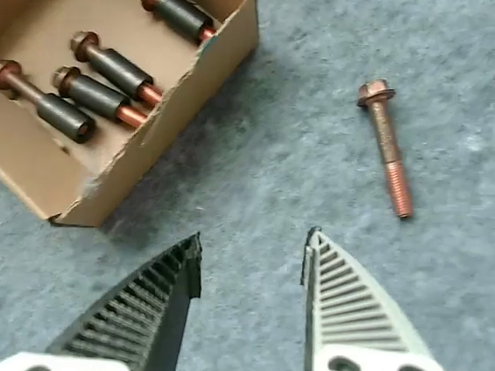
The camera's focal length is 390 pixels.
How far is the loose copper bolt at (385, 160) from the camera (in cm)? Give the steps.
Actual size ≈ 7.0 cm
Edges: (373, 80), (393, 209)
Apparent size = √((393 − 373)² + (209 − 80)²) = 131 px
Depth = focal length × actual size / apparent size = 390 × 7.0 / 131 = 20.8 cm
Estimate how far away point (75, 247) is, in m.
0.24
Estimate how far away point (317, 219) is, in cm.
21.9
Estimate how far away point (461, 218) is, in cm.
20.9
